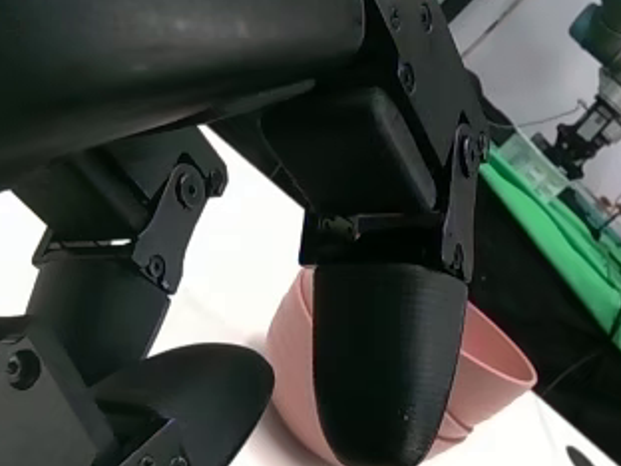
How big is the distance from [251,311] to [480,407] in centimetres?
16.0

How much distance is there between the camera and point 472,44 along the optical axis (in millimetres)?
2143

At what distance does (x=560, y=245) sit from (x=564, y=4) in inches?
49.00

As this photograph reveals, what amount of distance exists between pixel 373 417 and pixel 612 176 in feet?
7.26

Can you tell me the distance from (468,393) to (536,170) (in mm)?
871

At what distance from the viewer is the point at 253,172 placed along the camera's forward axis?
0.66 metres

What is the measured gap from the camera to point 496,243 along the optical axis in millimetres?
1035

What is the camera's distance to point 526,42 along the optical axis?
2117 millimetres

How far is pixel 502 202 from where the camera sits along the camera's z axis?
40.06 inches

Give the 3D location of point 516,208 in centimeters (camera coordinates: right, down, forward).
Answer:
(27.2, -3.3, 102.6)

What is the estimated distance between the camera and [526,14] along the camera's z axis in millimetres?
2096

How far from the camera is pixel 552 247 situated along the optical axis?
1040 mm

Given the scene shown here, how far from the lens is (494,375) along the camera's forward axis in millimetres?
330

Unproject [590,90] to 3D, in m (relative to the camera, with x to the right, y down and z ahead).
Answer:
(0.767, -0.391, 2.119)

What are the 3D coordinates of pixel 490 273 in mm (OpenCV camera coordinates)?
(243, 55, 1047)

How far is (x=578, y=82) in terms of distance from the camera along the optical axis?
6.956ft
